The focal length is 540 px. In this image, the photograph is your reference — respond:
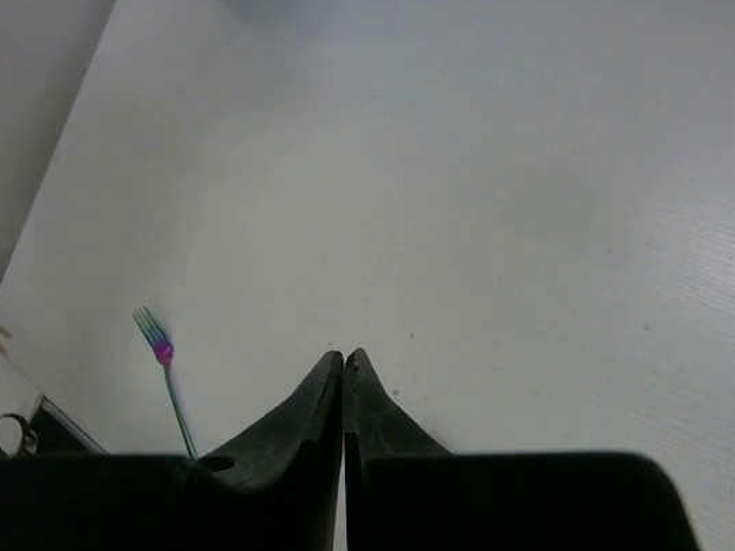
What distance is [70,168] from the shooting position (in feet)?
2.099

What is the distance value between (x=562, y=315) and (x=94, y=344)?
0.477 metres

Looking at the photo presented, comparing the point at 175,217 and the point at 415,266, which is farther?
the point at 175,217

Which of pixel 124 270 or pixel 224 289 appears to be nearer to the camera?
pixel 224 289

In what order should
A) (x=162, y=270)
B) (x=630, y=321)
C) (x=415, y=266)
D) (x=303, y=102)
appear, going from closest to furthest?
(x=630, y=321)
(x=415, y=266)
(x=303, y=102)
(x=162, y=270)

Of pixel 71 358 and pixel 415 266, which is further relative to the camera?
pixel 71 358

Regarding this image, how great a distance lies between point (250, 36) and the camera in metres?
0.545

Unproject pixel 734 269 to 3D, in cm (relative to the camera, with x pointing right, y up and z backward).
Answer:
(22.7, 0.4, -33.2)

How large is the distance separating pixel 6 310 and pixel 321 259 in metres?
0.449

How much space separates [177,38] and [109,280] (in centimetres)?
27.4

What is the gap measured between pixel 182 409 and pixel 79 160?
0.335 metres

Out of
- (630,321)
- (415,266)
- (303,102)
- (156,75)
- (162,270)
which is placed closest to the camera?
(630,321)

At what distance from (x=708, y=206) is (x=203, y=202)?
0.428 m

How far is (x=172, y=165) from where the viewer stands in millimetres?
565

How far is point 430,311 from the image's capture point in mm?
416

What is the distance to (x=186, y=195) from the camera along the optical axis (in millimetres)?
549

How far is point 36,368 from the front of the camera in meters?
0.610

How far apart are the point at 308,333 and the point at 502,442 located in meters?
0.181

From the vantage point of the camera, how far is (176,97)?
0.578m

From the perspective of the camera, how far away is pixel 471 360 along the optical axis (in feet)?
1.297

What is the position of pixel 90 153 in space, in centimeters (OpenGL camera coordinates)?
(-32.4, 14.3, -62.8)

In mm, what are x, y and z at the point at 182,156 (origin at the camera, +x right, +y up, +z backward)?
(-193, 124, -561)

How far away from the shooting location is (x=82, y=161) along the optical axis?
0.633 metres
